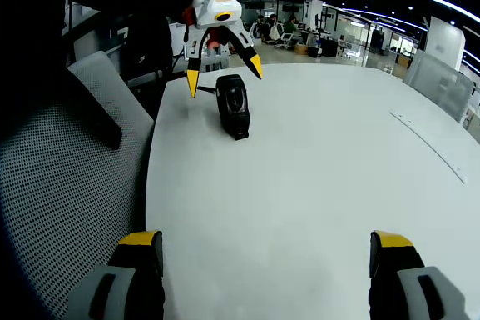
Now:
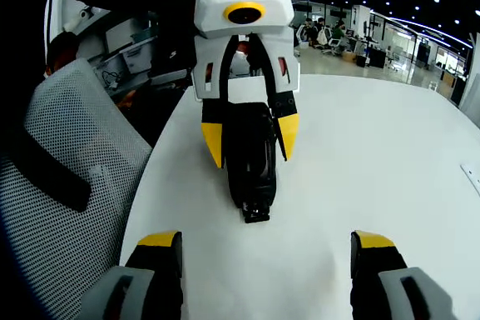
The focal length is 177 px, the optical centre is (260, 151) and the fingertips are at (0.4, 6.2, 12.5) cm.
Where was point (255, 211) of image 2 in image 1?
[240, 133]
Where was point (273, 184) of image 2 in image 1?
[248, 114]
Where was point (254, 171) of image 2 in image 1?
[234, 109]
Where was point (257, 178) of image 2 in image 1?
[238, 113]
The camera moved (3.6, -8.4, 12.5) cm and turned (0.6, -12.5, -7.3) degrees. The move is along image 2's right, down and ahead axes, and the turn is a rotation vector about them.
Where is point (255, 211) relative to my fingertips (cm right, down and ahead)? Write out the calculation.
Match in image 1: (240, 133)
Lens distortion: small
Without the rotation = (240, 133) rotated by (-0.6, 12.5, 7.3) degrees = (281, 135)
Parallax in y = 135 − 211 = -76 px
Pixels from centre = 135 − 151 = -16 px
Depth = (focal length × move down − pixels from centre × move ahead) ÷ parallax = (177 × (-8.4) − (-16) × 12.5) ÷ (-76) = (-1486.8 − (-200)) ÷ (-76) = -1286.8 ÷ (-76) = 16.9 cm
Right of the camera ≈ -0.5 cm
Down from the camera ≈ 6.0 cm
Offset = (right, down, depth) − fingertips = (-0.5, 6.0, 16.9) − (0.4, 6.2, 12.5) = (-0.9, -0.2, 4.4) cm
Between the fingers? no
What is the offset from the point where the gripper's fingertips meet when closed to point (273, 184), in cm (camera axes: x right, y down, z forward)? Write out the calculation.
Match in image 1: (248, 114)
Lens distortion: small
Without the rotation = (248, 114) rotated by (-0.6, 12.5, 7.3) degrees = (291, 117)
Parallax in y = 117 − 184 = -67 px
Pixels from centre = 117 − 151 = -34 px
Depth = (focal length × move down − pixels from centre × move ahead) ÷ parallax = (177 × (-8.4) − (-34) × 12.5) ÷ (-67) = (-1486.8 − (-425)) ÷ (-67) = -1061.8 ÷ (-67) = 15.8 cm
Right of the camera = (x − centre x) × depth ÷ focal length = (273 − 260) × 15.8 ÷ 177 = 1.2 cm
Down from the camera = (y − centre y) × depth ÷ focal length = (184 − 151) × 15.8 ÷ 177 = 2.9 cm
Offset = (right, down, depth) − fingertips = (1.2, 2.9, 15.8) − (0.4, 6.2, 12.5) = (0.8, -3.3, 3.3) cm
Between the fingers? no
